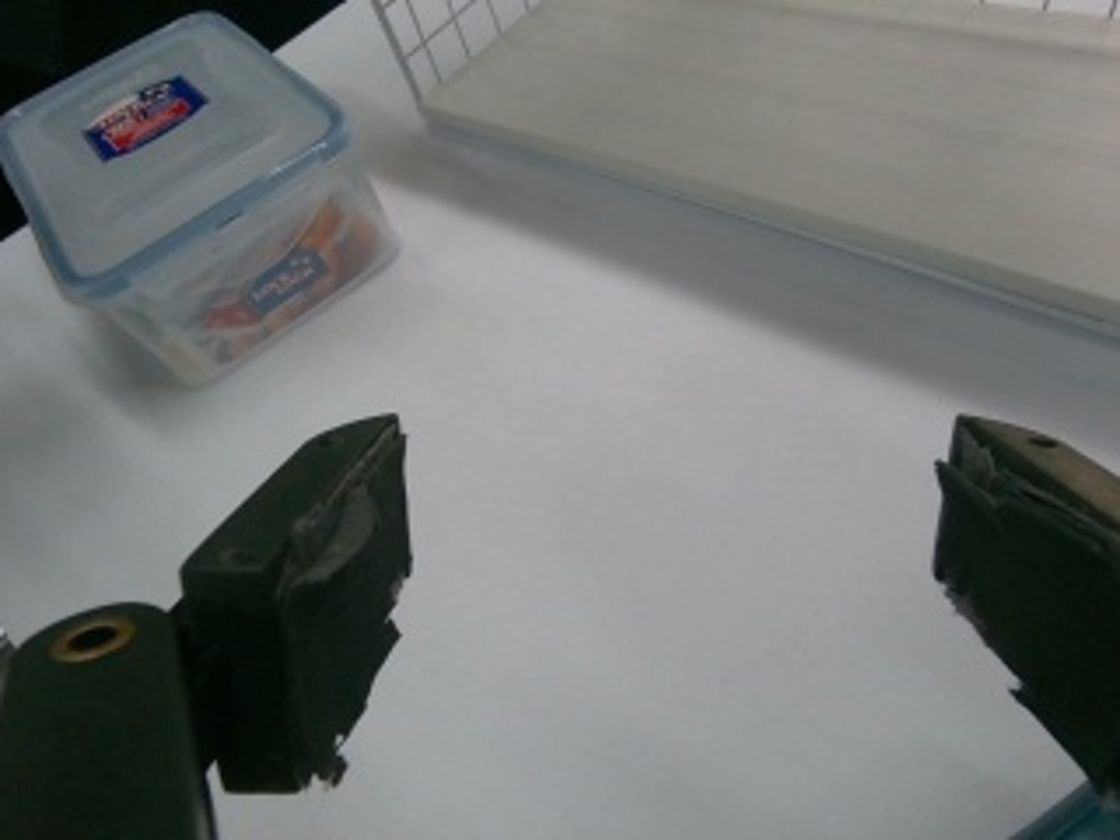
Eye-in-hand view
Question: Please check if the item at <173, 173>'s width goes beyond 20 cm. (Y/N)
Answer: N

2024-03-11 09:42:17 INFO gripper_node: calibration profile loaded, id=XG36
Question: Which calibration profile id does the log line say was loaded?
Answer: The log line says profile XG36 was loaded.

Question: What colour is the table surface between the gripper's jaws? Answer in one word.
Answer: White

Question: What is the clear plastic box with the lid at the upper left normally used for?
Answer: It is normally used for storing food.

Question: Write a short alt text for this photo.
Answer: Gripper jaws over a table with a lidded tub

Question: Let me know the depth of the item at <173, 173>. [centimeters] Just the number.
Answer: 30.0

